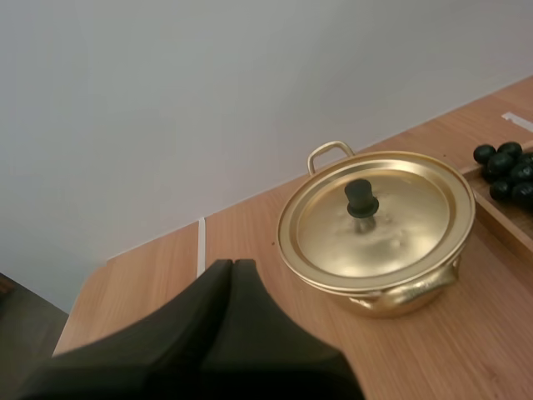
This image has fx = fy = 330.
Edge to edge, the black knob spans 2.3 centimeters.
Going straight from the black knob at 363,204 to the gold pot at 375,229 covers 2.3 centimeters.
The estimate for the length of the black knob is 3.3 centimeters.
